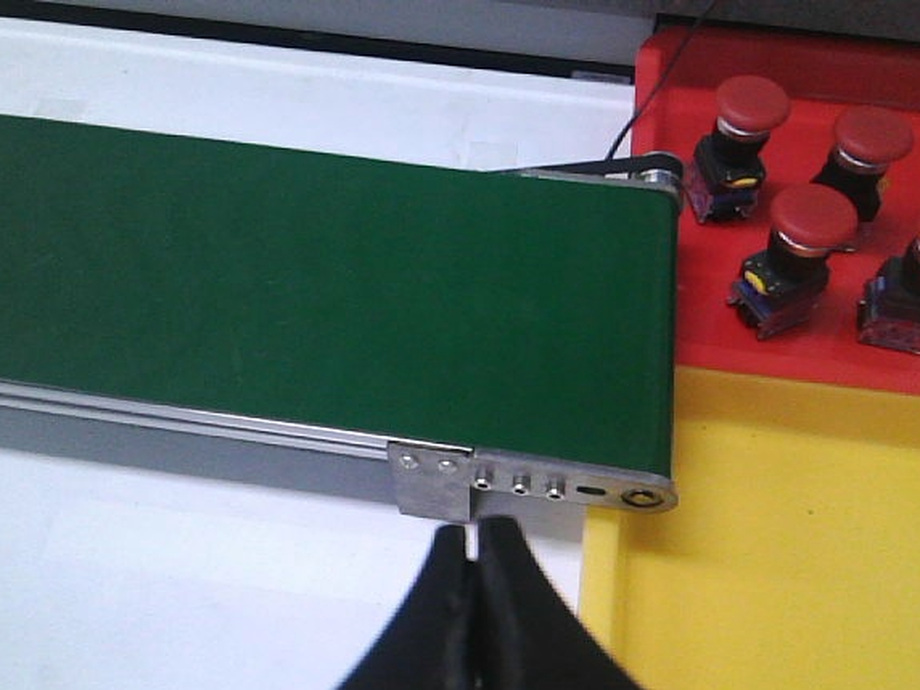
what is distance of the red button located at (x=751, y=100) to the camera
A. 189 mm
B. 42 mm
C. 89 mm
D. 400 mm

D

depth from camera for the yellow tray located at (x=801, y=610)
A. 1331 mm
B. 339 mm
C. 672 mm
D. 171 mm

B

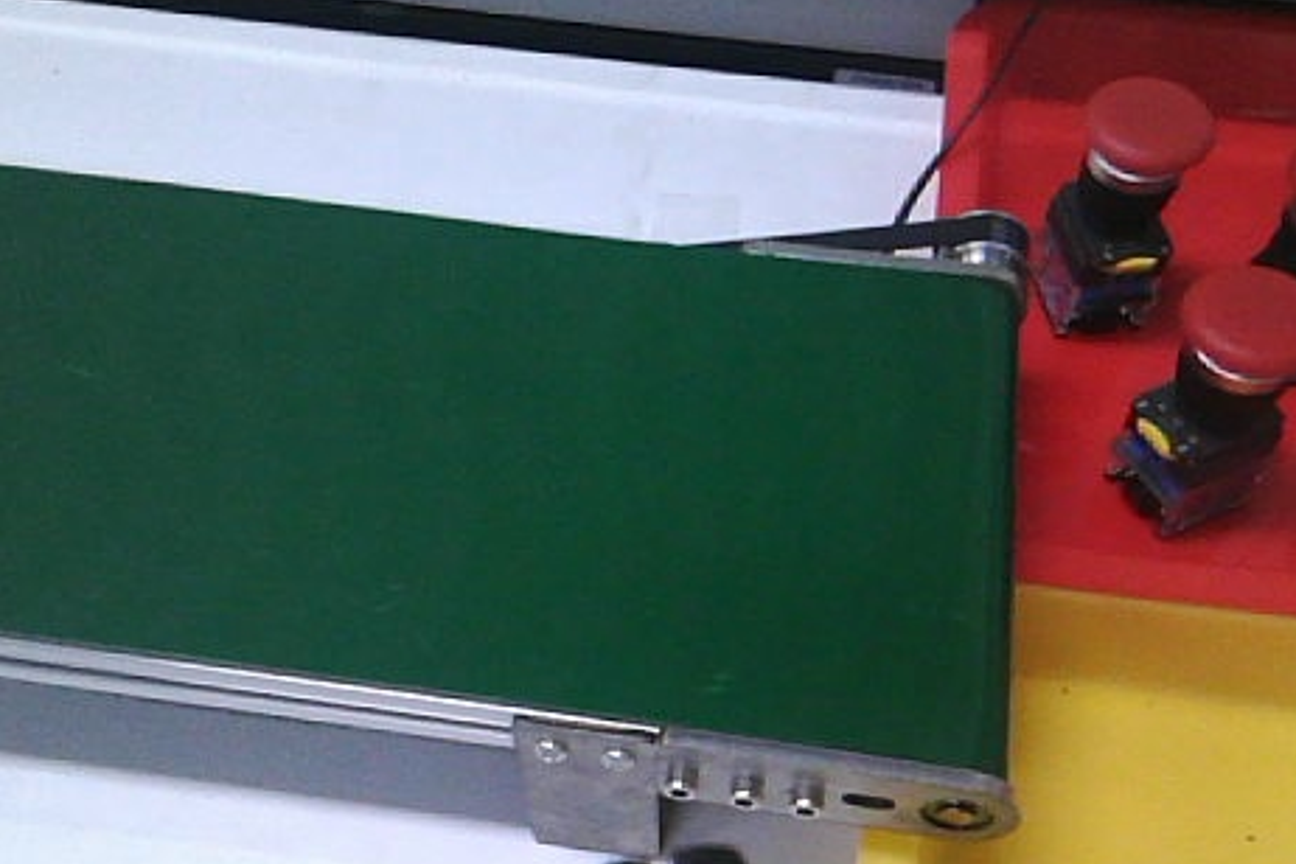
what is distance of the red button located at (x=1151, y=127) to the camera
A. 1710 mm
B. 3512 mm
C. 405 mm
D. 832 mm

C

